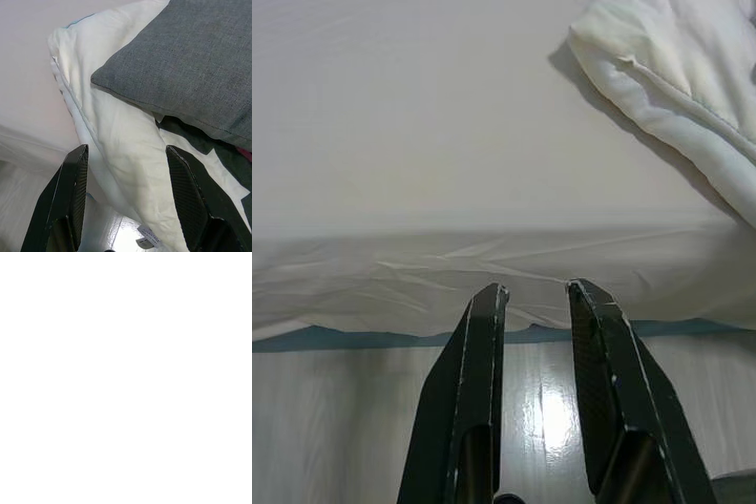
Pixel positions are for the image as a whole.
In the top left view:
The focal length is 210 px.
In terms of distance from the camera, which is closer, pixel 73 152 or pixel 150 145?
pixel 73 152

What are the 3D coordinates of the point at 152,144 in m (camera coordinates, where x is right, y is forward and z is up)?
(0.032, 0.262, -0.022)

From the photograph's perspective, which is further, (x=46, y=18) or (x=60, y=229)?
(x=46, y=18)

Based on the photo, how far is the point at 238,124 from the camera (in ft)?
0.718

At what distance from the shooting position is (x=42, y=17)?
0.408 meters

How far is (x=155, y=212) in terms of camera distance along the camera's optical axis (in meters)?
0.250

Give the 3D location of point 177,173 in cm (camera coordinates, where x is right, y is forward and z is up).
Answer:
(2.3, 10.0, -2.2)

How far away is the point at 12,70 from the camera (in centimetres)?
36.0

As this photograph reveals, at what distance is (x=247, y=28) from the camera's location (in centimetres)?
21.5

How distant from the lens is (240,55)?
0.206 meters

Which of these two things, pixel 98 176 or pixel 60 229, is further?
pixel 98 176

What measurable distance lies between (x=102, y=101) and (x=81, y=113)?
40 mm

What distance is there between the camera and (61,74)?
0.303 m

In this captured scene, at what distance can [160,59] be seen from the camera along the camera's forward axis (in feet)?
0.737

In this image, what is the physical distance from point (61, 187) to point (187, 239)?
54mm

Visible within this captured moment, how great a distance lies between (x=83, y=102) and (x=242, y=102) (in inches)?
7.33

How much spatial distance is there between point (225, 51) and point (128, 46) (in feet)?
0.333
